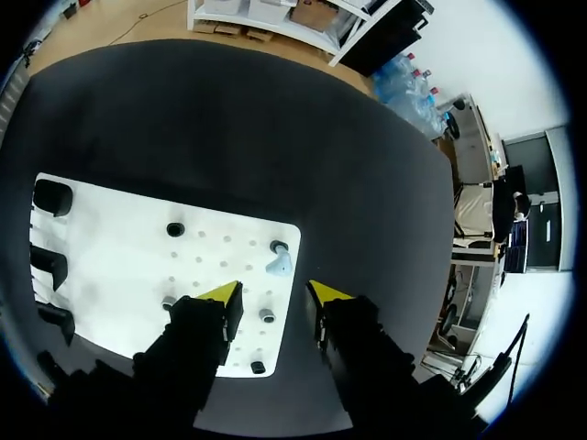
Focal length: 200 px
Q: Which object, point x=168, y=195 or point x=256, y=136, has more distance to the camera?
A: Point x=256, y=136
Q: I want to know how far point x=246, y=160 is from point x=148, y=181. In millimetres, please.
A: Approximately 85 mm
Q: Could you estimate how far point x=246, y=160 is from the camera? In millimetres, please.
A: Approximately 158 mm
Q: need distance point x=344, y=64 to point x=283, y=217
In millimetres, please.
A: Approximately 1697 mm
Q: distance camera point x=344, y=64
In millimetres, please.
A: Approximately 1195 mm
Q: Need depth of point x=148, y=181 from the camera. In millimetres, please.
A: Approximately 129 mm
